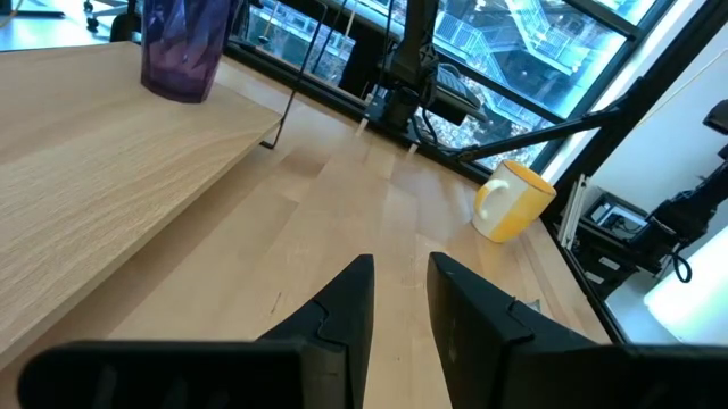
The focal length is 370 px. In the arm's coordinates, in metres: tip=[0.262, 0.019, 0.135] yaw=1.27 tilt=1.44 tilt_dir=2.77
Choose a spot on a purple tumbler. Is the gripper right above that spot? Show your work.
Purple tumbler: at (185, 26)
Where the gripper would land: below the picture
Gap right in the picture ≈ -0.183 m
Gap up in the picture ≈ 0.285 m
Picture right, in the arm's axes = (cos(yaw), sin(yaw)) = (cos(1.27), sin(1.27)) = (0.296, 0.955)
Picture up, in the arm's axes = (-sin(yaw), cos(yaw)) = (-0.955, 0.296)
Move = gap right · picture right + gap up · picture up = -0.183 · (0.296, 0.955) + 0.285 · (-0.955, 0.296) = (-0.326, -0.090) m
Target = tip + move = (0.262, 0.019) + (-0.326, -0.090) = (-0.064, -0.071) m
Length of the move = √((-0.326)² + (-0.090)²) = 0.338 m
Lined up (within 0.02 m)? 0.338 ≥ 0.02, so no
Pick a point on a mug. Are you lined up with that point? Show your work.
Mug: at (516, 194)
Where the gripper would land: below the picture
Gap right in the picture ≈ 0.237 m
Gap up in the picture ≈ 0.356 m
Picture right, in the arm's axes = (cos(yaw), sin(yaw)) = (cos(1.27), sin(1.27)) = (0.296, 0.955)
Picture up, in the arm's axes = (-sin(yaw), cos(yaw)) = (-0.955, 0.296)
Move = gap right · picture right + gap up · picture up = 0.237 · (0.296, 0.955) + 0.356 · (-0.955, 0.296) = (-0.270, 0.332) m
Target = tip + move = (0.262, 0.019) + (-0.270, 0.332) = (-0.008, 0.351) m
Length of the move = √((-0.270)² + 0.332²) = 0.428 m
Lined up (within 0.02 m)? 0.428 ≥ 0.02, so no
